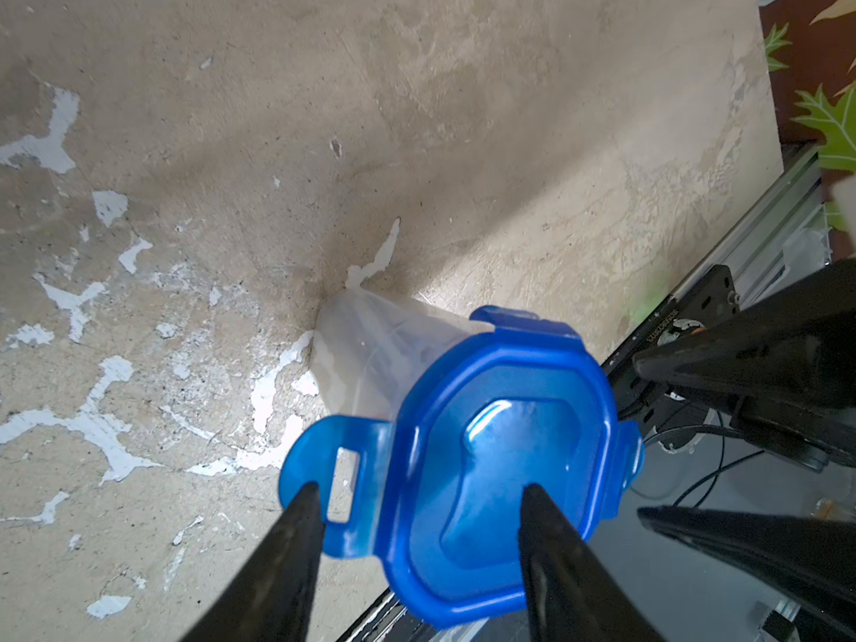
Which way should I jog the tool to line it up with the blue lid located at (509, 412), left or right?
right
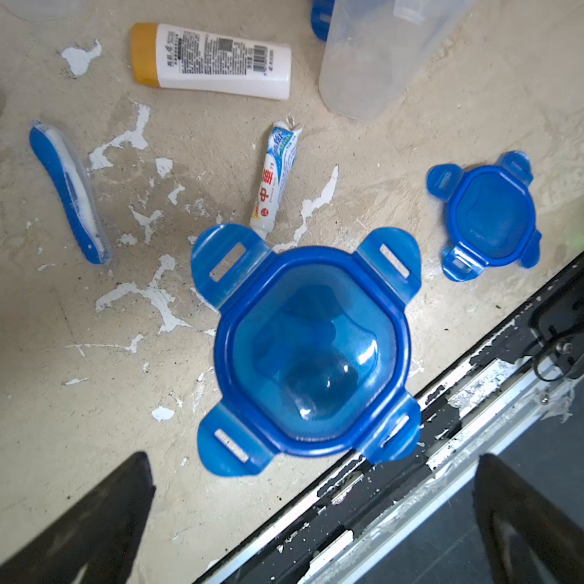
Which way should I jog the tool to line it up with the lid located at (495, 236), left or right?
right
